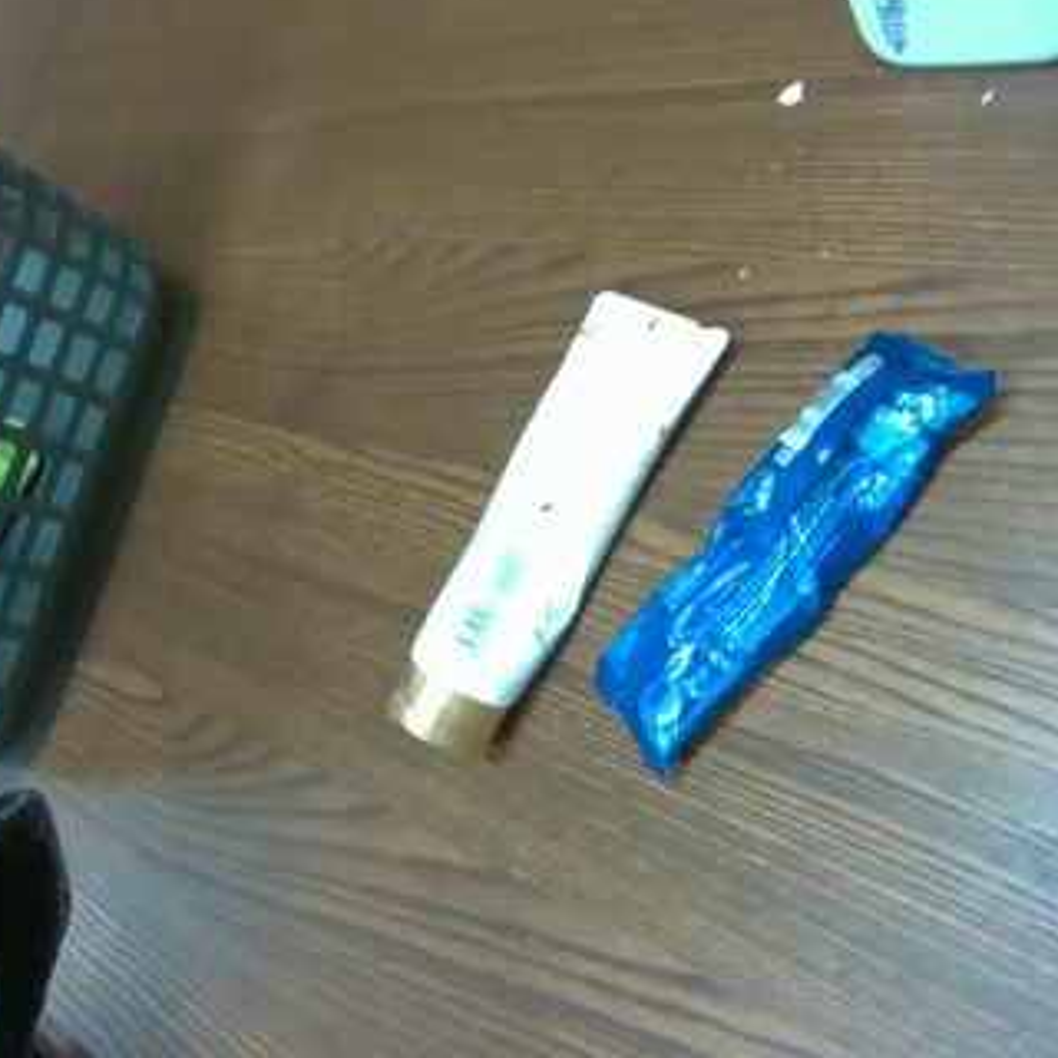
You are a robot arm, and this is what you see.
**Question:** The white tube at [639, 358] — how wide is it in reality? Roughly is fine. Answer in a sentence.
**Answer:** The white tube at [639, 358] measures 55mm across.

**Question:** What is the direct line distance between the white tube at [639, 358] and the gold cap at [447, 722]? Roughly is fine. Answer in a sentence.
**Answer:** distance from the white tube at [639, 358] to the gold cap at [447, 722] is roughly 178mm

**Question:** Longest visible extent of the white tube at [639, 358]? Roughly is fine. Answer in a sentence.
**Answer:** The estimated length of the white tube at [639, 358] is 213mm.

